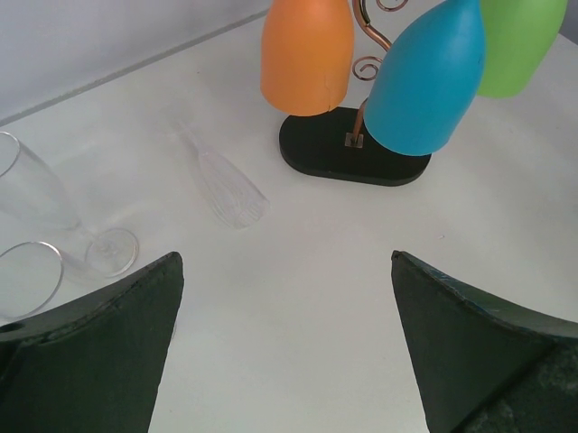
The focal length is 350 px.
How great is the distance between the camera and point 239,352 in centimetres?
40.0

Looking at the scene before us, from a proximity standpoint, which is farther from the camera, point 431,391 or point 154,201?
point 154,201

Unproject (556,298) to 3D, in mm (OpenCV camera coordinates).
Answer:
(318, 97, 416)

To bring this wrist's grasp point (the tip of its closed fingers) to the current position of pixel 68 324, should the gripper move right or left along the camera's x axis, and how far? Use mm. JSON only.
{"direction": "left", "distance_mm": 47}

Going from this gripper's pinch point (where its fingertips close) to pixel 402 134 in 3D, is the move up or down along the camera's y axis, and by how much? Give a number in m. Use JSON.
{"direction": "up", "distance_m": 0.087}

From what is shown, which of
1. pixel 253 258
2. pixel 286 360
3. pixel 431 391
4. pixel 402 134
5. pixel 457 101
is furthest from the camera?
pixel 253 258

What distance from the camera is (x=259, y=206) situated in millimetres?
484

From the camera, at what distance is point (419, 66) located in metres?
0.25

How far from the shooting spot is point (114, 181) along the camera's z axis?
0.51m

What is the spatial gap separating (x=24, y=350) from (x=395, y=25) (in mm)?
739

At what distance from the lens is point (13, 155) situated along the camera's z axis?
0.28 metres

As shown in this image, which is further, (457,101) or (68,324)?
(457,101)

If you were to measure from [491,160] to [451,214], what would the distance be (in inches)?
4.59

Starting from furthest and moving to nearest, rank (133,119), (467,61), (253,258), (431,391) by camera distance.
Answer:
1. (133,119)
2. (253,258)
3. (467,61)
4. (431,391)

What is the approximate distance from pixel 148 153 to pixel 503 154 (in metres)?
0.53

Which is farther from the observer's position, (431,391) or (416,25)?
(416,25)

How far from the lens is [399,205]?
0.48 meters

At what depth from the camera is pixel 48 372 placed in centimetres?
6.6

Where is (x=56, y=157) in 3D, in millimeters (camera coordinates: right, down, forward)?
(-361, -92, 533)

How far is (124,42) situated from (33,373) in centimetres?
68.1

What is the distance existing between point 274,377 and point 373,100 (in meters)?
0.30

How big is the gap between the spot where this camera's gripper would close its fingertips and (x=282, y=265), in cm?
29.9

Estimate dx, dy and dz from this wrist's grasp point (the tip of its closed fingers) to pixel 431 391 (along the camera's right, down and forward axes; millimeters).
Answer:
(46, 36, -41)

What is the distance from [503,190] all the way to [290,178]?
297 millimetres

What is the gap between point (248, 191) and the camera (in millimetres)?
495

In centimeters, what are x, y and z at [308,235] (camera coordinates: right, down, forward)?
(2.2, 2.5, 46.2)

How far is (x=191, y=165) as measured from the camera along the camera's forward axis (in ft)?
1.70
